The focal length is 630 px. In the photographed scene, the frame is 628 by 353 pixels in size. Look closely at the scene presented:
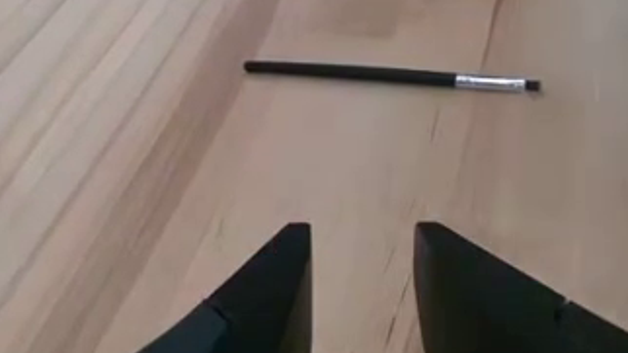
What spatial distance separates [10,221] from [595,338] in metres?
0.270

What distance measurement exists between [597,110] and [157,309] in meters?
0.200

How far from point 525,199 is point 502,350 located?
0.619 feet

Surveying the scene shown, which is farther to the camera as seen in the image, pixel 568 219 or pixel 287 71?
pixel 287 71

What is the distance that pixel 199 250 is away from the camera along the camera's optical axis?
0.843 ft

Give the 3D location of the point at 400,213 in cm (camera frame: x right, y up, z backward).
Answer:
(3.4, -1.4, -25.3)

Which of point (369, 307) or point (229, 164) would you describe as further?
point (229, 164)

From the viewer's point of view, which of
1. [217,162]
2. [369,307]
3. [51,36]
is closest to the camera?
[369,307]

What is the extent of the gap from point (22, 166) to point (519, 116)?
0.762 feet

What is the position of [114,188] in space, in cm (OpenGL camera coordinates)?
(-9.0, -0.5, -28.4)

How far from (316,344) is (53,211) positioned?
0.137 metres

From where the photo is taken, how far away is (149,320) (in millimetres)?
240

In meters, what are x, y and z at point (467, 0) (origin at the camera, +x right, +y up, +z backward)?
(0.080, 0.092, -0.328)

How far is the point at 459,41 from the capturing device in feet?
1.016

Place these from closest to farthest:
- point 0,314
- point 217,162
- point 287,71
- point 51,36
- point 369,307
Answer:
point 369,307 → point 0,314 → point 217,162 → point 287,71 → point 51,36

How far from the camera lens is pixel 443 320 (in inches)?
3.52

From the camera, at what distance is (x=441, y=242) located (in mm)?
96

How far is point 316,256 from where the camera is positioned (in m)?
0.247

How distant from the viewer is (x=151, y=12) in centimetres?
36.4

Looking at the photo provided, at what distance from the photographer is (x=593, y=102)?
0.273 meters

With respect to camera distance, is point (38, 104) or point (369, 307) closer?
point (369, 307)

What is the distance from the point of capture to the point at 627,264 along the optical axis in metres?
0.226

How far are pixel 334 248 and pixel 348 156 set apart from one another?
0.046 meters
